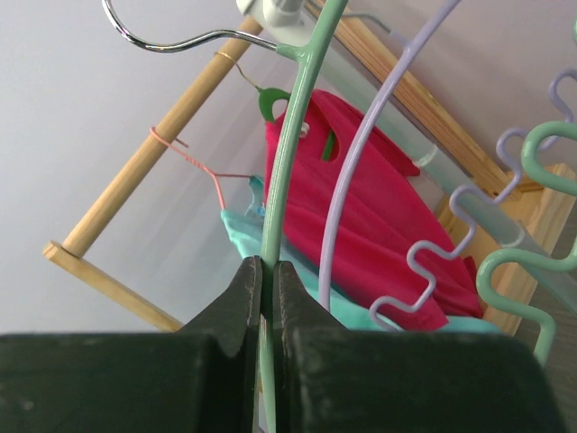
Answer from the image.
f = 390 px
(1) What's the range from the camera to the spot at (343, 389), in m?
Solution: Estimated at 0.031 m.
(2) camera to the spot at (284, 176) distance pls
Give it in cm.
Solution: Somewhere near 13.5 cm.
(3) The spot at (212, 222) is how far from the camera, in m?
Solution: 0.666 m from the camera.
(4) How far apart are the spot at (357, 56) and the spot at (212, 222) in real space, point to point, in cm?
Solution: The distance is about 37.2 cm.
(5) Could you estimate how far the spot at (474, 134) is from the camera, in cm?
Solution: That's 73.1 cm.
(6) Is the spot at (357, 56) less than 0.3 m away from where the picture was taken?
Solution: No
